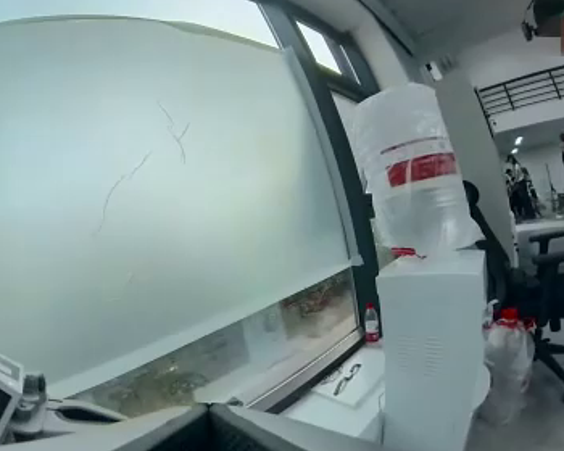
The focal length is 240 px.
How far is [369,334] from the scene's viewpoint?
3.900ft

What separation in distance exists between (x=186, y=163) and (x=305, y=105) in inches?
34.44

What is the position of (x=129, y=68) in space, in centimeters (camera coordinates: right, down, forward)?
(-48.4, -59.1, 71.0)

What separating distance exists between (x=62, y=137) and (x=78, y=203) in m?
0.214

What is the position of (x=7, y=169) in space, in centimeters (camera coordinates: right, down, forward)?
(-68.8, -20.2, 39.1)

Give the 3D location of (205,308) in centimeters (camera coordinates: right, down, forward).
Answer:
(-23.7, 26.1, 71.3)

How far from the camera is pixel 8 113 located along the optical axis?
1.347 ft

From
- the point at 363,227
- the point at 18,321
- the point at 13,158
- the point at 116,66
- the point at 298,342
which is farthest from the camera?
the point at 363,227

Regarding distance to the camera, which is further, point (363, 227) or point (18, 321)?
point (363, 227)

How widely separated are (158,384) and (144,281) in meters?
0.347

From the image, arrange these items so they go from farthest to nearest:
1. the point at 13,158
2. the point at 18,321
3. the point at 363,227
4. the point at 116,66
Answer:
the point at 363,227 → the point at 116,66 → the point at 13,158 → the point at 18,321

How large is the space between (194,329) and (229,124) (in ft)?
2.570

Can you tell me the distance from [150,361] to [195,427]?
659mm

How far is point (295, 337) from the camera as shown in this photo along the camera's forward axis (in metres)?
1.039

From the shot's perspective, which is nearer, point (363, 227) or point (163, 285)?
point (163, 285)

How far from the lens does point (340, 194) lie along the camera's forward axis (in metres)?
1.351

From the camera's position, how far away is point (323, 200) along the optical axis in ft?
4.196

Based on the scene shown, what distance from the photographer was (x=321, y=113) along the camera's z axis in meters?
1.352

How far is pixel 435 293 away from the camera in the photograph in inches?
23.93

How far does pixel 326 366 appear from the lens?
98.0 cm

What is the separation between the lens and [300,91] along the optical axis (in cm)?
138.7

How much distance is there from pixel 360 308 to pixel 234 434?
1415 mm

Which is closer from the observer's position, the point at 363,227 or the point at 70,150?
the point at 70,150
